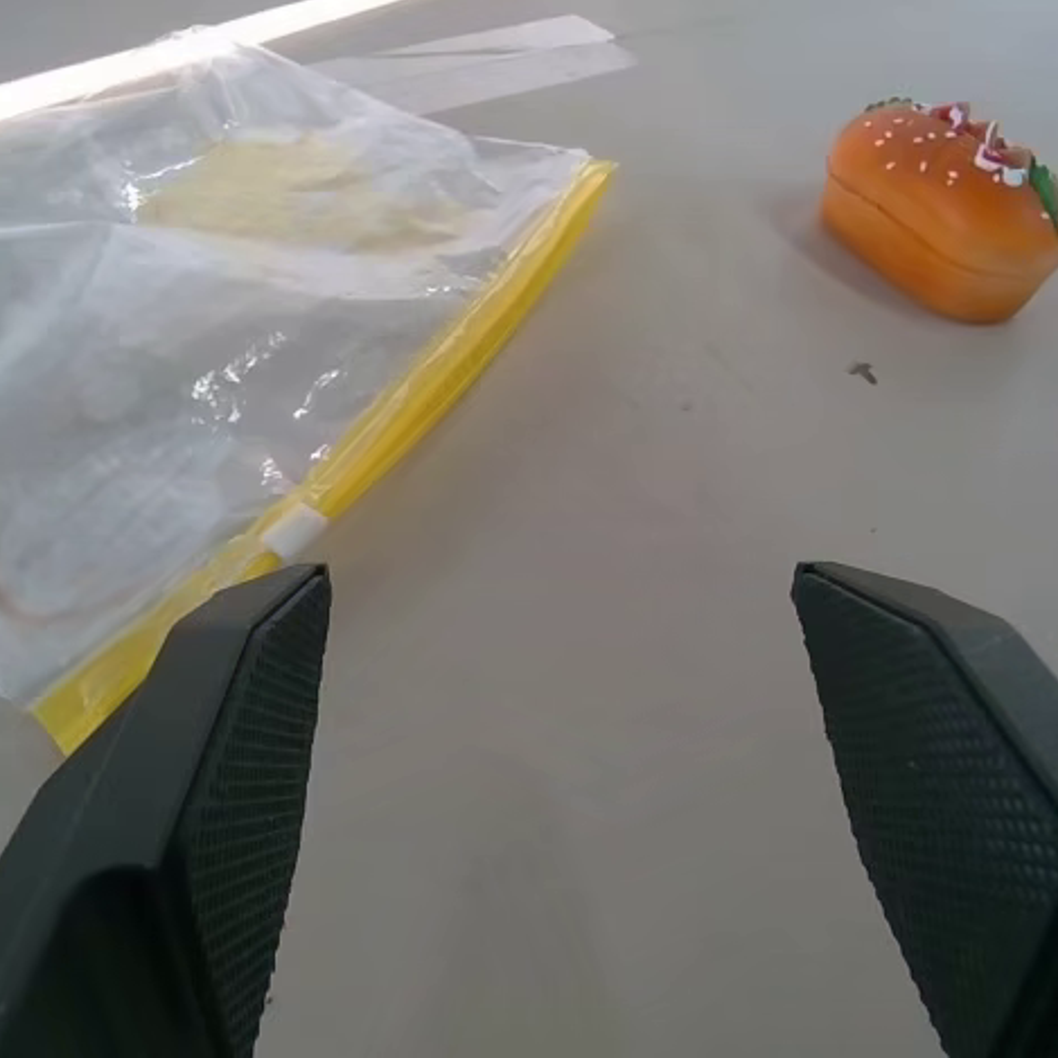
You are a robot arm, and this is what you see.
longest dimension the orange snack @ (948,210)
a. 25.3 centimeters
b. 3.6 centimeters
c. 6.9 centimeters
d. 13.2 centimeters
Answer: c
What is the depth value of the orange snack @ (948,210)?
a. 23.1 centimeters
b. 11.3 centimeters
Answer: a
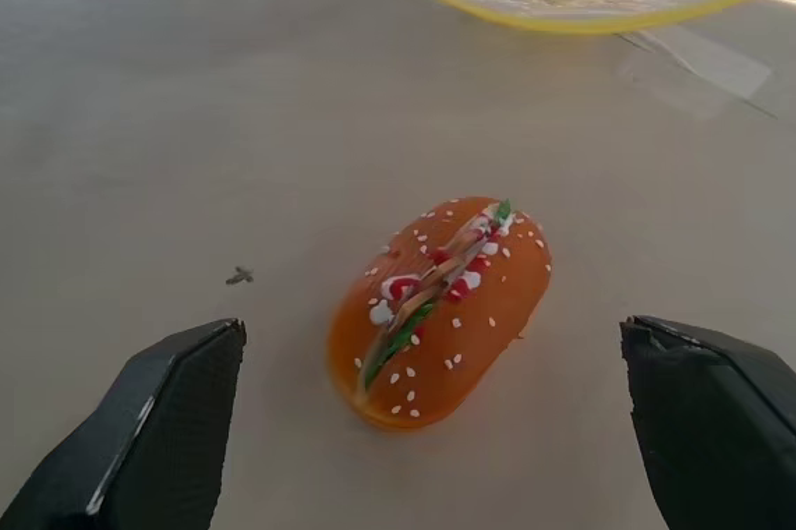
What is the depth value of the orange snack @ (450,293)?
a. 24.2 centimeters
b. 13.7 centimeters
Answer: b
